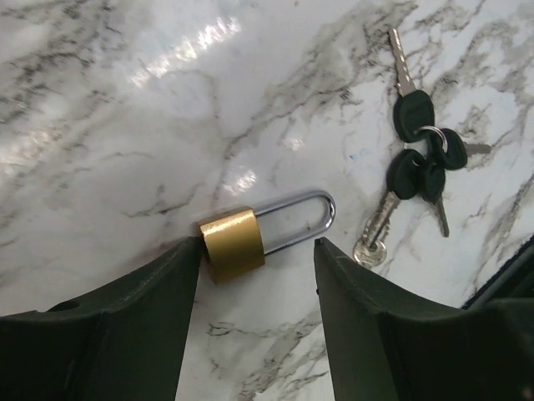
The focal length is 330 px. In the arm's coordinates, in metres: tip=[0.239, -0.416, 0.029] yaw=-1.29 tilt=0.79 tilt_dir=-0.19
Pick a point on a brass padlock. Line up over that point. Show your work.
Brass padlock: pixel (230, 234)
Going straight down, the gripper lands at: (250, 242)
Gap right in the image ≈ -0.009 m
Gap up in the image ≈ 0.005 m
Image right, in the arm's axes = (cos(yaw), sin(yaw)) = (cos(-1.29), sin(-1.29)) = (0.277, -0.961)
Image up, in the arm's axes = (-sin(yaw), cos(yaw)) = (0.961, 0.277)
Move = gap right · image right + gap up · image up = -0.009 · (0.277, -0.961) + 0.005 · (0.961, 0.277) = (0.002, 0.010) m
Goal = tip + move = (0.239, -0.416) + (0.002, 0.010) = (0.241, -0.406) m
Distance to move = √(0.002² + 0.010²) = 0.010 m
Lined up already (within 0.02 m)? 0.010 < 0.02, so yes
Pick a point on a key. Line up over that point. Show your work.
Key: pixel (414, 108)
Going straight down, the gripper lands at: (250, 242)
Gap right in the image ≈ 0.101 m
Gap up in the image ≈ 0.066 m
Image right, in the arm's axes = (cos(yaw), sin(yaw)) = (cos(-1.29), sin(-1.29)) = (0.277, -0.961)
Image up, in the arm's axes = (-sin(yaw), cos(yaw)) = (0.961, 0.277)
Move = gap right · image right + gap up · image up = 0.101 · (0.277, -0.961) + 0.066 · (0.961, 0.277) = (0.091, -0.079) m
Goal = tip + move = (0.239, -0.416) + (0.091, -0.079) = (0.330, -0.495) m
Distance to move = √(0.091² + (-0.079)²) = 0.121 m
Lined up already (within 0.02 m)? 0.121 ≥ 0.02, so no
